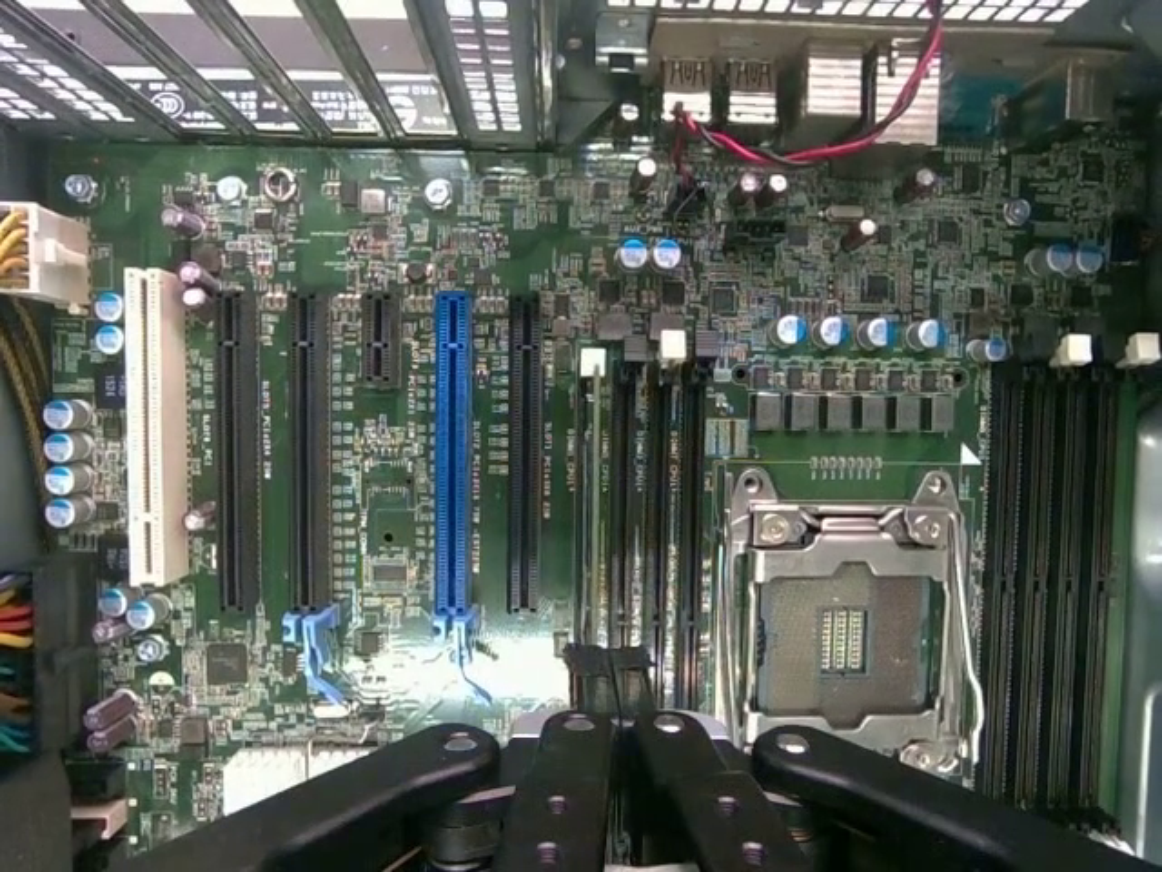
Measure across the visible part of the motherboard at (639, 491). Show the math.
Actual size: about 31.5 cm
Endpoints: (58, 497), (1124, 487)
Size in the image = sqrt((1124 - 58)^2 + (497 - 487)^2) = 1066 px
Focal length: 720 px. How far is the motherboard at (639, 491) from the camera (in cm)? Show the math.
Depth = focal length * actual size / size in the image = 720 * 31.5 / 1066 = 21.3 cm
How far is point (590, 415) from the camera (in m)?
0.209
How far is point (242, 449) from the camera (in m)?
0.205
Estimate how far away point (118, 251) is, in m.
0.202
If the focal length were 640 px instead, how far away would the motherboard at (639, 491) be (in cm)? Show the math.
Depth = focal length * actual size / size in the image = 640 * 31.5 / 1066 = 18.9 cm
